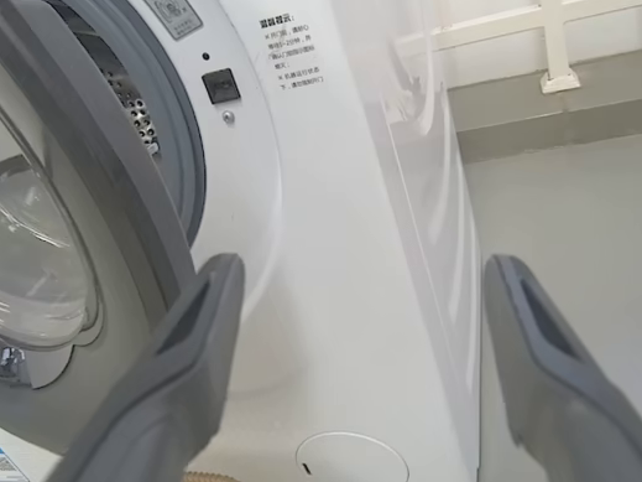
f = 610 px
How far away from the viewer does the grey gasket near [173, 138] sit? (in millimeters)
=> 418 mm
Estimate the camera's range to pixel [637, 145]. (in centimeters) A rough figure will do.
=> 97 cm
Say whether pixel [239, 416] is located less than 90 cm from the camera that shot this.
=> yep
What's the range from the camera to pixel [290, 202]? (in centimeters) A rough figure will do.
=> 41 cm
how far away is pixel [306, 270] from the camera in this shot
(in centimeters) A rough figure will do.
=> 44 cm
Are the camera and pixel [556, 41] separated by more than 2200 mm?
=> nope
